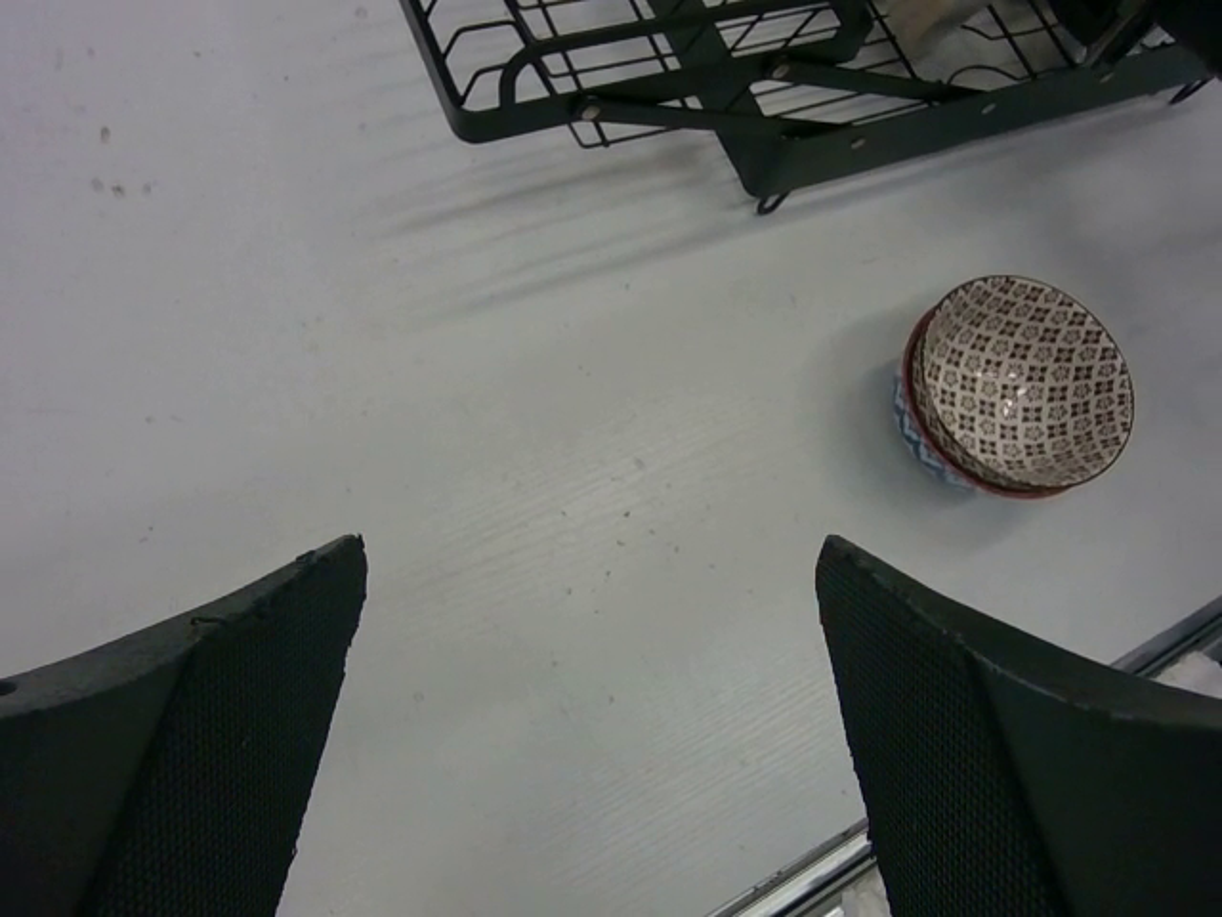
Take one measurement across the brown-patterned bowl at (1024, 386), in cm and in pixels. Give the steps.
Physical span ≈ 11.0 cm
Edges: (922, 342), (1129, 431)
Span in the image = sqrt((1129 - 922)^2 + (431 - 342)^2) = 225 px
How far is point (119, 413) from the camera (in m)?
0.364
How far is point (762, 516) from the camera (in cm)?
40.6
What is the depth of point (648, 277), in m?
0.436
